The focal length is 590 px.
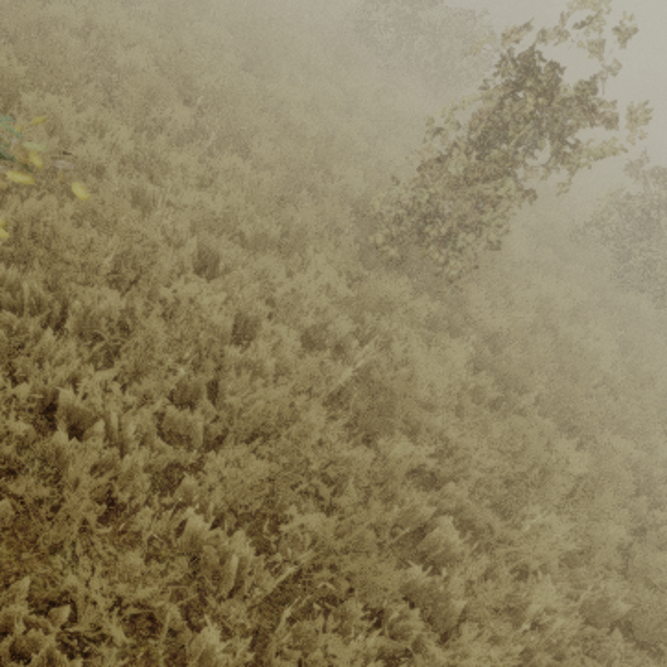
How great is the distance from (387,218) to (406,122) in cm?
720

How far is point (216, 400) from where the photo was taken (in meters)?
4.59

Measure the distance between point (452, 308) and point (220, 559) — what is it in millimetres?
5025

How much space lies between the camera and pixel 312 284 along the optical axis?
5.59 m

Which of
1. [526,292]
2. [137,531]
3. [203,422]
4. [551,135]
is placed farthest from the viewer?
[526,292]

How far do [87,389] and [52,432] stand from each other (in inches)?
15.0

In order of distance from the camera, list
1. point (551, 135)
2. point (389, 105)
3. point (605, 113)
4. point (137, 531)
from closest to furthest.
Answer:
point (137, 531)
point (605, 113)
point (551, 135)
point (389, 105)

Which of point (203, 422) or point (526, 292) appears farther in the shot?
point (526, 292)

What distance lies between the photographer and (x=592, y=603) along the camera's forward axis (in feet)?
16.0

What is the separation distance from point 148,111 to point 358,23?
37.0 ft

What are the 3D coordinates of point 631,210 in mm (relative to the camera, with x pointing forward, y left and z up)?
(12117, -5355, 2168)

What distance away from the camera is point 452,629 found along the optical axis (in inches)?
165

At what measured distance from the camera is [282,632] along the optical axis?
3.34m

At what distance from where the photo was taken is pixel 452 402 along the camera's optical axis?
616 cm

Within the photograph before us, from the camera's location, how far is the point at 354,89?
12652 millimetres

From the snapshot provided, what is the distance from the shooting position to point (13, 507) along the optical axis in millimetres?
3193

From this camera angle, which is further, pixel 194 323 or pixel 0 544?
pixel 194 323

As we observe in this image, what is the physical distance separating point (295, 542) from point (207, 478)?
0.78 metres

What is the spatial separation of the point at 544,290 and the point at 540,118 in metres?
2.67

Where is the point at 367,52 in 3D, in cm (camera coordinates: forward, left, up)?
(1582, -71, 693)

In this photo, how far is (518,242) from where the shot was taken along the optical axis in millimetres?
11106

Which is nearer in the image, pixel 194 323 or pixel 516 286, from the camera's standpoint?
pixel 194 323

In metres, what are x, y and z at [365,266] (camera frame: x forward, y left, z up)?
(7.64, -0.35, 0.81)
